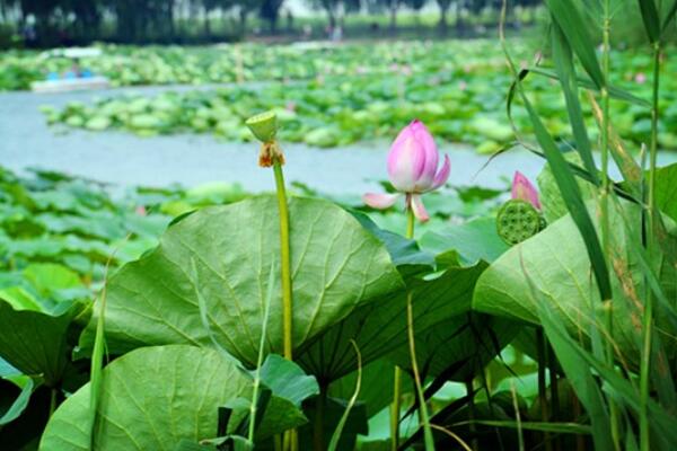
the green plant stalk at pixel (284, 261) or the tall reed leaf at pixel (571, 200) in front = tall reed leaf
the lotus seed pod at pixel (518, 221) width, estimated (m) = 0.08
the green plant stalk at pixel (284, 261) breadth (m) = 0.01
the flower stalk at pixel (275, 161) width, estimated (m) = 0.01
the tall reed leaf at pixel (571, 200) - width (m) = 0.02
